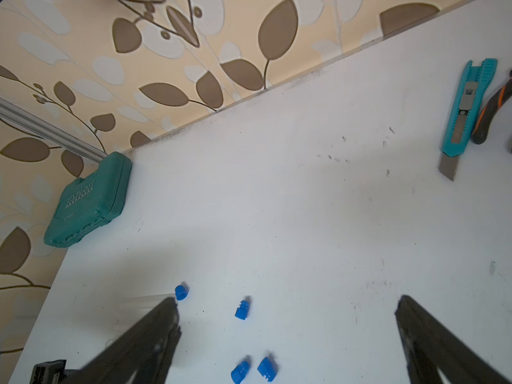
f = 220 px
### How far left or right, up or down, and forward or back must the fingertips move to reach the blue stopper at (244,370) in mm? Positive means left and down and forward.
(49, 223, 83)

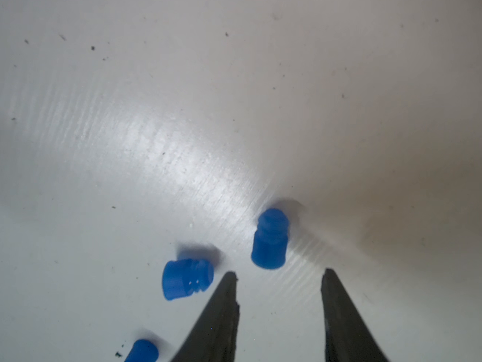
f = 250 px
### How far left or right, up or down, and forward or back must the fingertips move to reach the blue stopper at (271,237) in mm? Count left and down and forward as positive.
(1, -8, 16)

